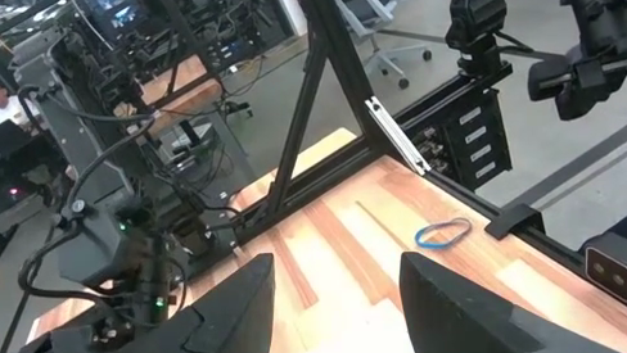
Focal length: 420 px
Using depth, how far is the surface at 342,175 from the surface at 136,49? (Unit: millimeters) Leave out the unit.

2099

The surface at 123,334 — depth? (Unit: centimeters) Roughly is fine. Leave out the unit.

37

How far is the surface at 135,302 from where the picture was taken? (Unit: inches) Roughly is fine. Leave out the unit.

16

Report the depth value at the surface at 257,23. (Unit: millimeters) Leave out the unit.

2144

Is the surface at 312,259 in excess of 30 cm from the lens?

Yes.

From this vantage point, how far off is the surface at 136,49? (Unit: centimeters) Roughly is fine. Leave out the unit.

240

